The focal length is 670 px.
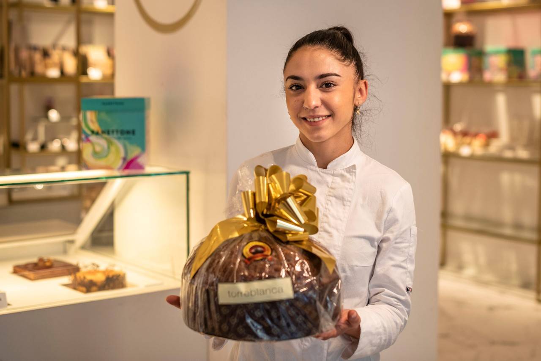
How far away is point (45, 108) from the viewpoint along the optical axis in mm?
5156

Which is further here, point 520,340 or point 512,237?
point 512,237

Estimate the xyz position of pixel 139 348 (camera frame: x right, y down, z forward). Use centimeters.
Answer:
(-39, 50, 198)

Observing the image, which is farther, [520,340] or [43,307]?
[520,340]

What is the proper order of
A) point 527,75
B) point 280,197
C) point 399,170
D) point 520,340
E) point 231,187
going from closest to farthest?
point 280,197 < point 231,187 < point 399,170 < point 520,340 < point 527,75

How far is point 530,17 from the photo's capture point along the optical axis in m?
4.48

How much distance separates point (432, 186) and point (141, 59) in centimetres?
113

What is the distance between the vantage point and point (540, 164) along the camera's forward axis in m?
4.28

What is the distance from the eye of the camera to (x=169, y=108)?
7.24 ft

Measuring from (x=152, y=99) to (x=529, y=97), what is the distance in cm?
312

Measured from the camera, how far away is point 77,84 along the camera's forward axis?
203 inches

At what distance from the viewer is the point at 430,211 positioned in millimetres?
2412

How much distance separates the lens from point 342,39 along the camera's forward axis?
1.45m

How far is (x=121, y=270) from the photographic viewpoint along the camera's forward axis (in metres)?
1.99

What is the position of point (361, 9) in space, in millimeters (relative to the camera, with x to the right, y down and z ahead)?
(294, -552, 2160)

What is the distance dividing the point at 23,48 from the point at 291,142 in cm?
343

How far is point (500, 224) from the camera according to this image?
4.76m

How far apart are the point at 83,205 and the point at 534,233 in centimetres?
340

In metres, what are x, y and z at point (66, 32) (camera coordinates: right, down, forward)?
(-1.60, -1.16, 5.25)

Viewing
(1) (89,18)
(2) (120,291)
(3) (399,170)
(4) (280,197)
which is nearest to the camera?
(4) (280,197)

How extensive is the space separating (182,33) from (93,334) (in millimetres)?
956

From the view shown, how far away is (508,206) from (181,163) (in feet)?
10.5
